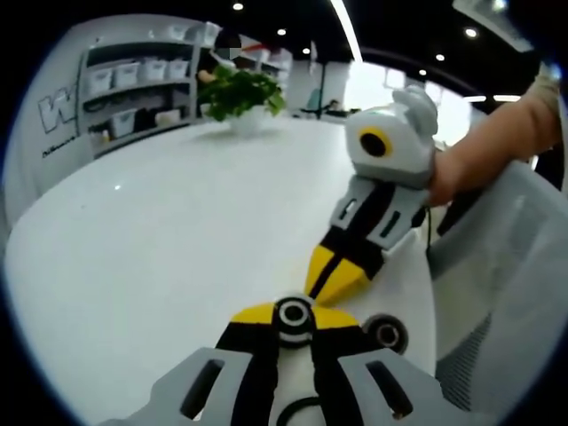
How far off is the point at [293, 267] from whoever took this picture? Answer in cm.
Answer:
18.0 cm.
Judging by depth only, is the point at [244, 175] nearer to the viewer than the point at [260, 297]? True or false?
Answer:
False
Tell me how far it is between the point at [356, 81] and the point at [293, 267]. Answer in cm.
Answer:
517.3 cm or so.
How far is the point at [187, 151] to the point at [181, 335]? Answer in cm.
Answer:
My estimate is 54.1 cm.
